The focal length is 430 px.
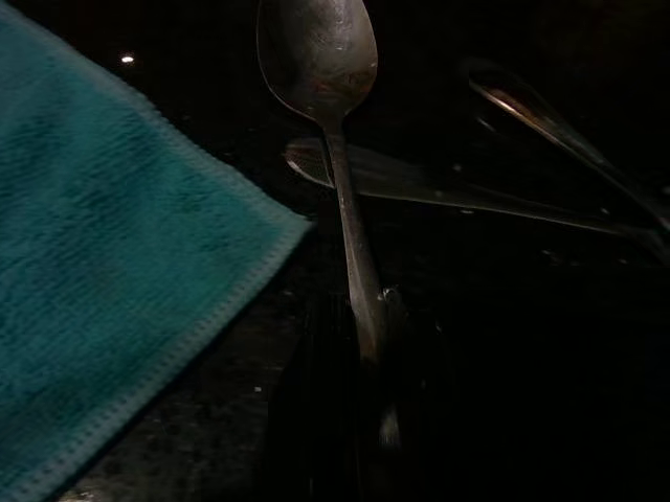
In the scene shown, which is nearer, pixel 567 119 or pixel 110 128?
pixel 110 128

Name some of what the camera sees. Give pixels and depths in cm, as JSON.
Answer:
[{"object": "spoon", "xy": [319, 51], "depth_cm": 14.1}, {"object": "teal cloth", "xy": [105, 272], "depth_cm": 11.7}]

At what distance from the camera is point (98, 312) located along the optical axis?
0.112 m

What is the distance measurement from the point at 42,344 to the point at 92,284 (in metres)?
0.018

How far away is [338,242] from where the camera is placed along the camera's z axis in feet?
0.430

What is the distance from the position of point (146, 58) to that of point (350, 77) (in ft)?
0.252

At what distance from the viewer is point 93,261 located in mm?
117

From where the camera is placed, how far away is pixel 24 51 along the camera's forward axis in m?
0.140

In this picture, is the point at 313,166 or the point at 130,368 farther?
the point at 313,166

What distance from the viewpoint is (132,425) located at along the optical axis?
106 mm

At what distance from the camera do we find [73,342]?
0.108 m

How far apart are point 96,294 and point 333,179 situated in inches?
2.88

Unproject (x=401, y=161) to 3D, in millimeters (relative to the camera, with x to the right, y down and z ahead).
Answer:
(21, -27, 131)

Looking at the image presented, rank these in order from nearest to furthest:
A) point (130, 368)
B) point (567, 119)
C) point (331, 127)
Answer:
point (130, 368)
point (331, 127)
point (567, 119)

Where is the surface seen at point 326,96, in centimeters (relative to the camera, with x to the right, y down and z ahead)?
(-0.2, -4.8, 13.4)

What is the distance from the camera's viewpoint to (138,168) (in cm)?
13.1

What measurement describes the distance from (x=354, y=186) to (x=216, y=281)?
0.157 feet

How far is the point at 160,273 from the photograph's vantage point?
0.395 feet
